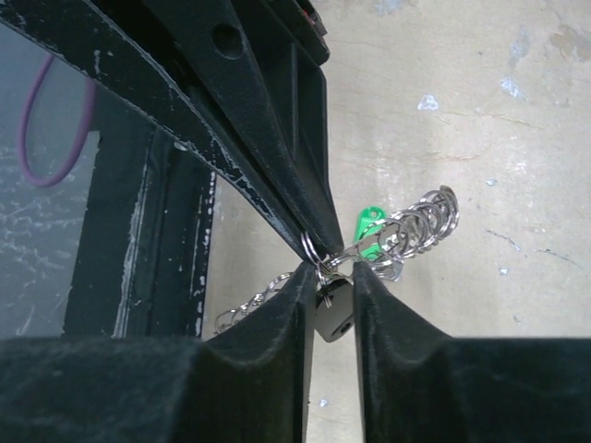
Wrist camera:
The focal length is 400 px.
> Find the distance between the small silver key at pixel (332, 312) and the camera.
about 6.0 inches
> Please report the distance between the lens and pixel (344, 76).
about 13.8 inches
> Please compute the straight-line distance between pixel (410, 50) and pixel (344, 76).
about 2.4 inches
> pixel (589, 81) vs pixel (138, 45), which is further away
pixel (589, 81)
> the depth at pixel (267, 277)?
about 12.5 inches
> For this photo, is pixel (222, 53) or pixel (410, 50) closer to the camera?
pixel (222, 53)
